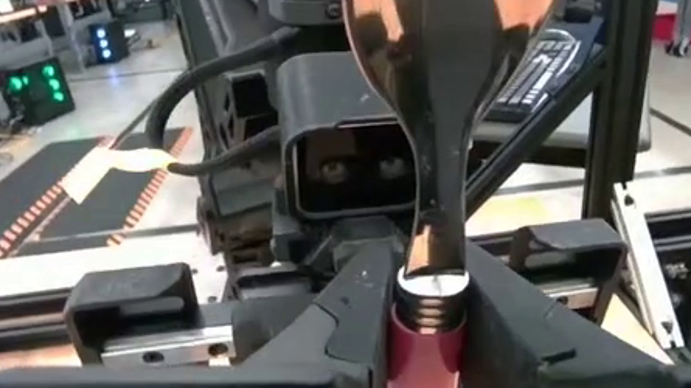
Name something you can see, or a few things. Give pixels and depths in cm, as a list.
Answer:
- pink handle (426, 363): 8.7 cm

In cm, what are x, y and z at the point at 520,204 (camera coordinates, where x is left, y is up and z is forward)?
(-22.9, -1.3, 64.5)

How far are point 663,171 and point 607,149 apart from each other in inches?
94.52

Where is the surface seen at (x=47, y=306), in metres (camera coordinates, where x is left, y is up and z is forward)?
(0.314, -0.118, 0.548)

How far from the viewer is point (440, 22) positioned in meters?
0.077

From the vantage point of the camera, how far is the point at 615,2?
0.395 meters

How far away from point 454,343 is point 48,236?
275.5cm

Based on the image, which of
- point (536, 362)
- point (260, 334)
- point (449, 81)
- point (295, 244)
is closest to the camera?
point (536, 362)

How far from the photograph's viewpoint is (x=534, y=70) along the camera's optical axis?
0.874 meters

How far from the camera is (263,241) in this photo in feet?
1.628

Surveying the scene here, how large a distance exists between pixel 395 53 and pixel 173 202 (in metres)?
2.713

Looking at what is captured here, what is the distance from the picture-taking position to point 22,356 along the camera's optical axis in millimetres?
509

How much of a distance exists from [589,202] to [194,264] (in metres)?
0.429

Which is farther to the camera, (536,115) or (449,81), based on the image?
(536,115)

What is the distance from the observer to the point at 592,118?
45.6 cm

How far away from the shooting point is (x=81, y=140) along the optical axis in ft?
12.040

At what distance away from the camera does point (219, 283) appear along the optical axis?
0.538 m

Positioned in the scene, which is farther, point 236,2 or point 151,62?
point 151,62
